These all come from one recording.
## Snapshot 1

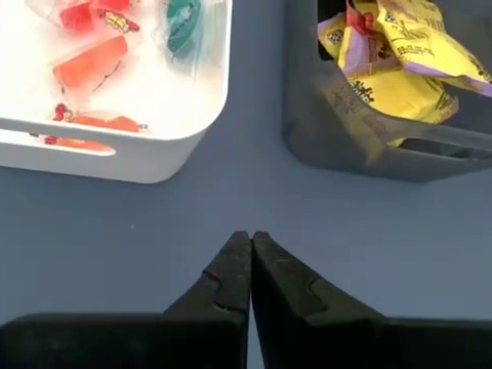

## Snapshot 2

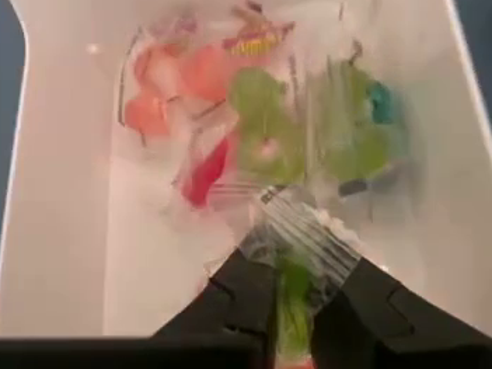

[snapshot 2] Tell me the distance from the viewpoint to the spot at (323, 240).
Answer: 94mm
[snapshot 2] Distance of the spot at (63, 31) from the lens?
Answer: 175mm
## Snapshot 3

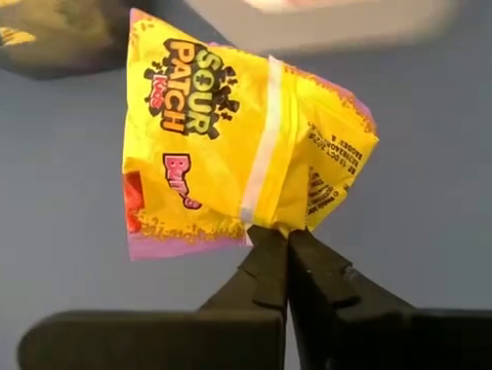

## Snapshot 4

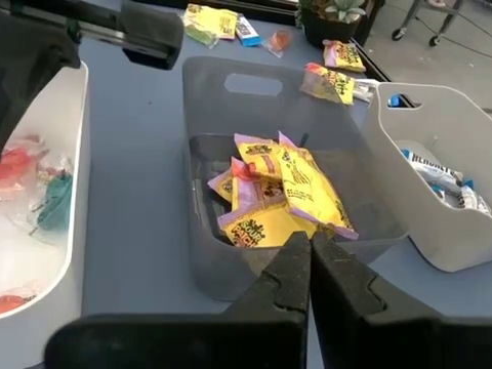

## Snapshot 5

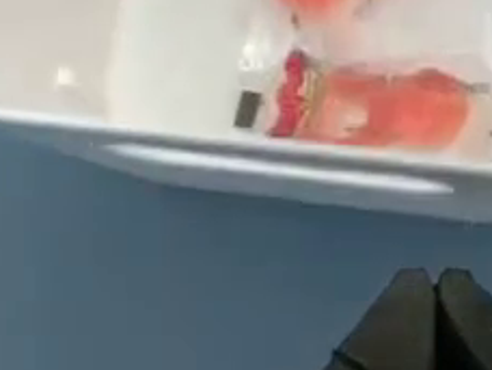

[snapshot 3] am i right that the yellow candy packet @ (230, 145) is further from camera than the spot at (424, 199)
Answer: No
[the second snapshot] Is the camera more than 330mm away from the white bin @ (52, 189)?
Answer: No
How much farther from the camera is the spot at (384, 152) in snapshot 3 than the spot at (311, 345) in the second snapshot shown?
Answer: 75mm
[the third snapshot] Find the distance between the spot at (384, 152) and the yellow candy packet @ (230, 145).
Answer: 105mm
